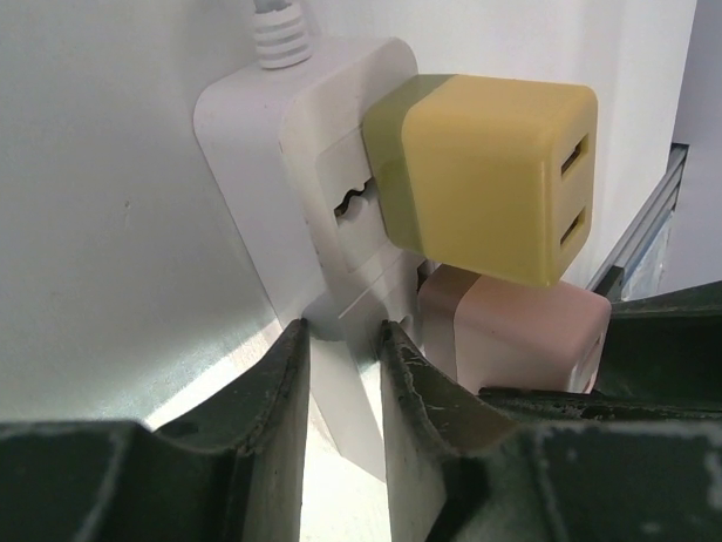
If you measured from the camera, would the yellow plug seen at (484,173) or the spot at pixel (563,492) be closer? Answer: spot at pixel (563,492)
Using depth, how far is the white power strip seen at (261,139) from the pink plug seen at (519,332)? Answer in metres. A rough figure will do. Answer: 0.08
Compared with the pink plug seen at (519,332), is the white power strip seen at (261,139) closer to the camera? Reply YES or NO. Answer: YES.
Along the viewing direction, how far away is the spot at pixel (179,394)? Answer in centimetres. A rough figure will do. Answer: 13
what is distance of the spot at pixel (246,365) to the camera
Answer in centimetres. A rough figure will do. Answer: 15
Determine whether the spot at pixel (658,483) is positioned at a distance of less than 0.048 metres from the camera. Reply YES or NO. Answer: YES.
